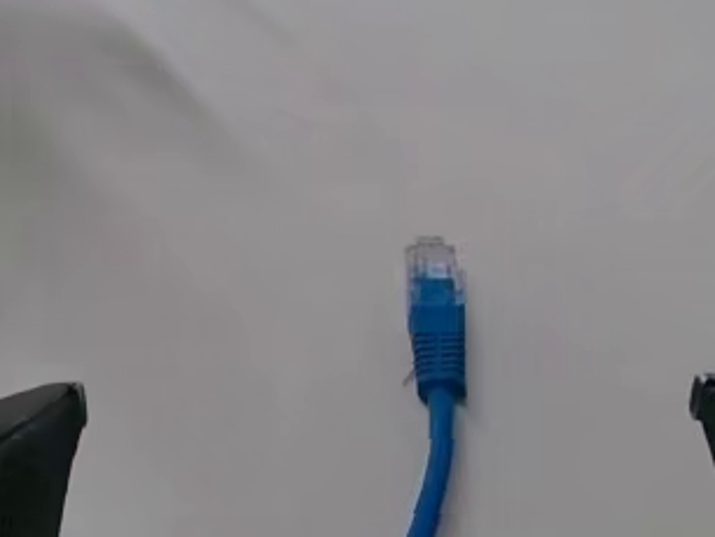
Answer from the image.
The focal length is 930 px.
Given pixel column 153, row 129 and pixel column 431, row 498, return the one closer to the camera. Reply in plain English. It's pixel column 431, row 498.
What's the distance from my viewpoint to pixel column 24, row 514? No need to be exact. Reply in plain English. Pixel column 24, row 514 sits about 0.08 m away.
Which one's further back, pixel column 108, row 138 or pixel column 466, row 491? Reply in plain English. That would be pixel column 108, row 138.
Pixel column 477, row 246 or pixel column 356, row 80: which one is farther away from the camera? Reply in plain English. Pixel column 356, row 80, it's more distant.
